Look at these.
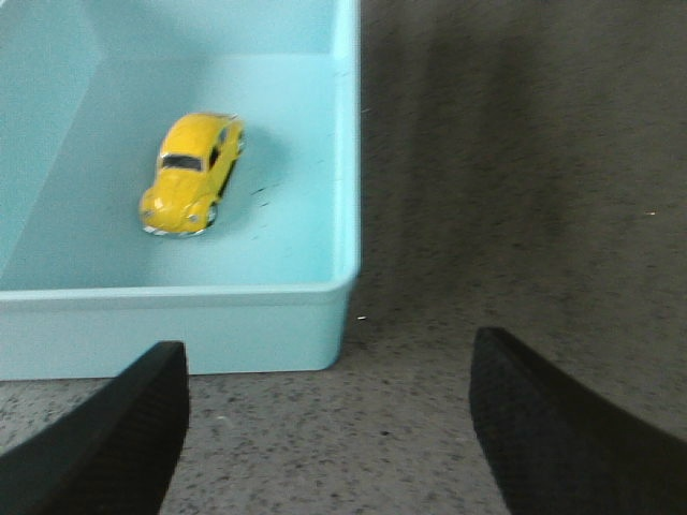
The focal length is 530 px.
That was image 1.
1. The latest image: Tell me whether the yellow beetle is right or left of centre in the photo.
Left.
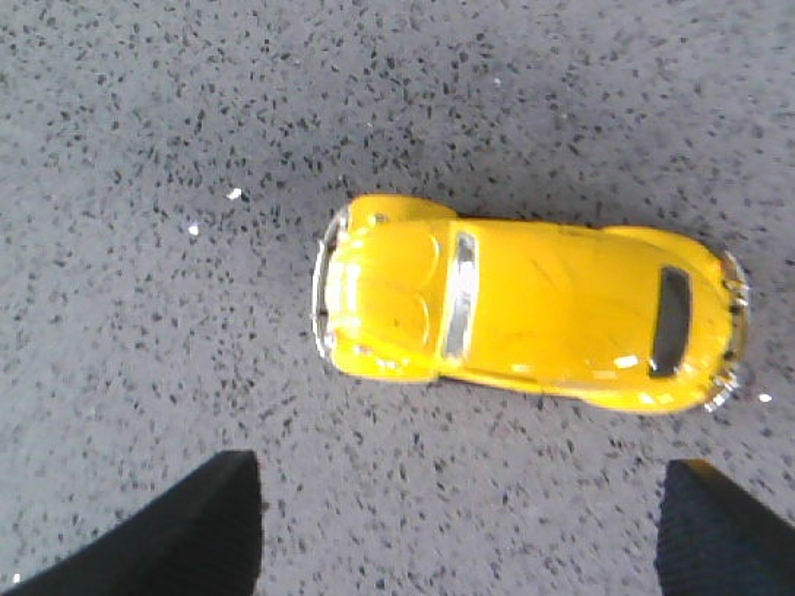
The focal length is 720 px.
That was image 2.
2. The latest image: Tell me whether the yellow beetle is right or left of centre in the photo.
Right.
